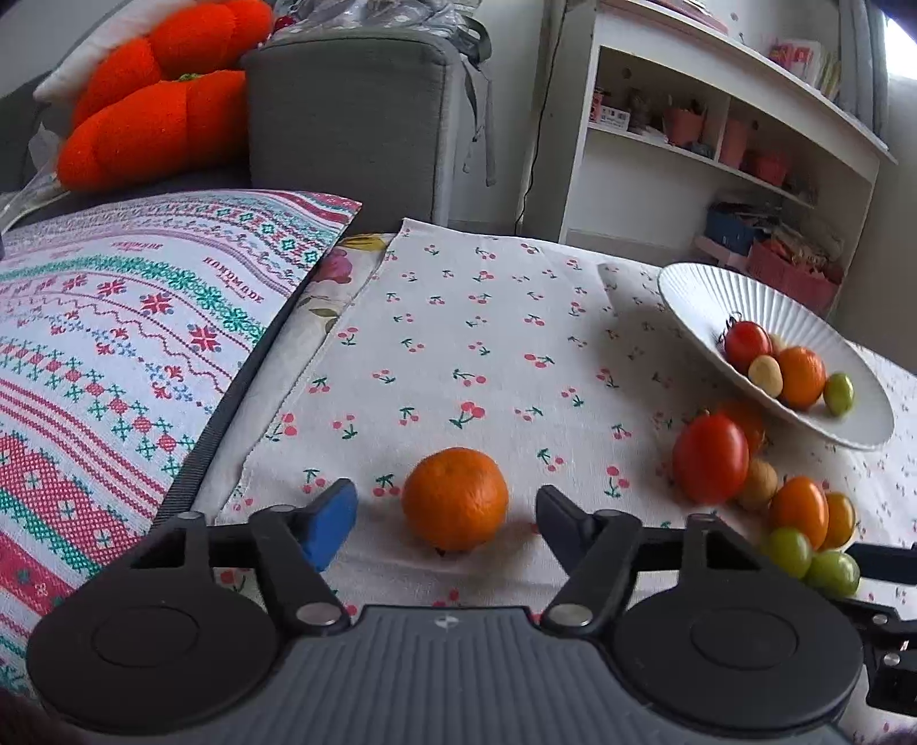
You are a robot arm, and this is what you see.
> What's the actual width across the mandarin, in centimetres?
I'd estimate 3.8 centimeters.
